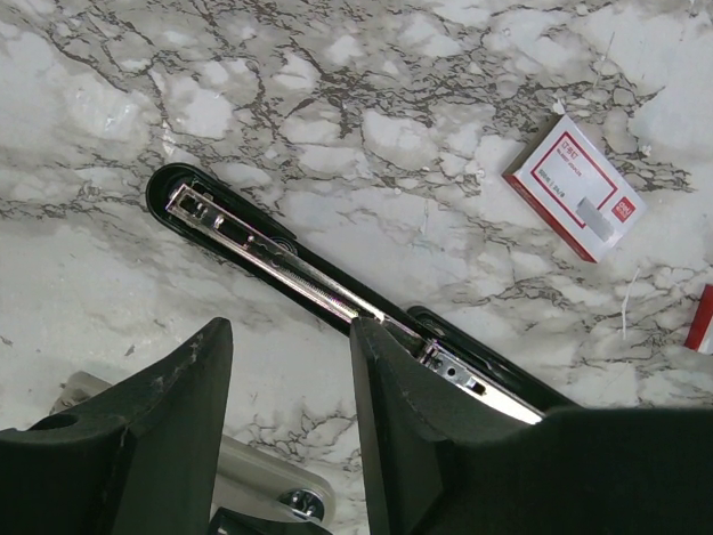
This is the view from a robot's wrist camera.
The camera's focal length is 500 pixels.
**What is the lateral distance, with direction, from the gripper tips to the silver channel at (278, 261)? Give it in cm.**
About 0.9 cm left.

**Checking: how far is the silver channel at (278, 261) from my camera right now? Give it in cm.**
21.3 cm or so.

